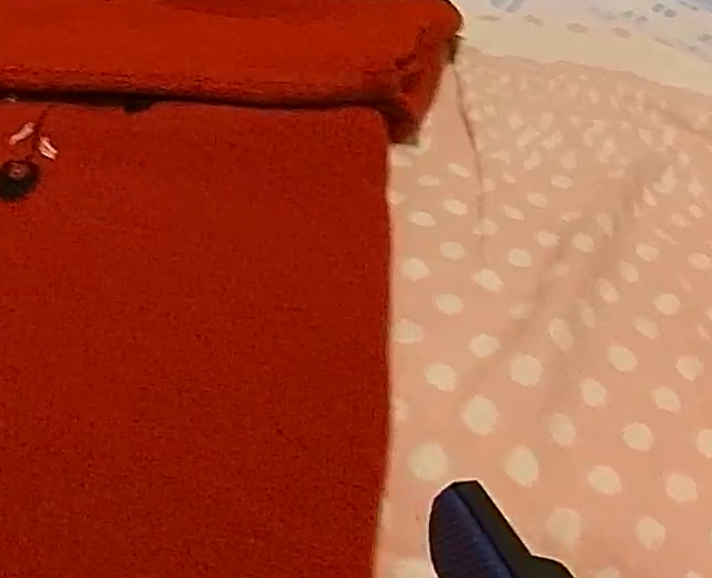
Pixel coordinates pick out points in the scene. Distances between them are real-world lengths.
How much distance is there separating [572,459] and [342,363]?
6.9cm

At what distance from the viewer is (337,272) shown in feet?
0.697

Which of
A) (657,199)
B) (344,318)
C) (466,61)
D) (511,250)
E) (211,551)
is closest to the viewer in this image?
(211,551)

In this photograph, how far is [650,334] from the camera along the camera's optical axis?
8.47 inches

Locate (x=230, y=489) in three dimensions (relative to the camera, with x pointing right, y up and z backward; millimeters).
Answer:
(-29, -48, -154)

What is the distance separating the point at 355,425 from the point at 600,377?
8.1cm

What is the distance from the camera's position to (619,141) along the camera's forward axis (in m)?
0.323

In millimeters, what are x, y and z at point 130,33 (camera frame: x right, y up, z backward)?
(-113, 136, -327)

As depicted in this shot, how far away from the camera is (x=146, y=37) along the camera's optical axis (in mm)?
325

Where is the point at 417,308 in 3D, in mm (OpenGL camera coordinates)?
(19, -6, -212)

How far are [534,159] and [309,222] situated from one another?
0.123 meters

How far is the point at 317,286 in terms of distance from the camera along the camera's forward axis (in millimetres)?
207

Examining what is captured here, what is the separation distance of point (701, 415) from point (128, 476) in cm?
16.9

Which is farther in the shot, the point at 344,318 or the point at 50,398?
the point at 344,318

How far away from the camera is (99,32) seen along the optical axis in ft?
1.071

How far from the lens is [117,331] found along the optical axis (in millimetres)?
185

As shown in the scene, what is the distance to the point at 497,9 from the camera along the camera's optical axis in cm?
45.9

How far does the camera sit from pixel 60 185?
233 millimetres

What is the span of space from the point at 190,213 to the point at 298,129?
0.066 meters

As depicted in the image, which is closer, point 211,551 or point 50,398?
point 211,551

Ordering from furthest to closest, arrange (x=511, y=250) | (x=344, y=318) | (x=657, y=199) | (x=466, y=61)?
(x=466, y=61) > (x=657, y=199) > (x=511, y=250) > (x=344, y=318)

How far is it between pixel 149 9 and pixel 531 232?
0.837 feet

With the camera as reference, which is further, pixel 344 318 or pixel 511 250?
pixel 511 250
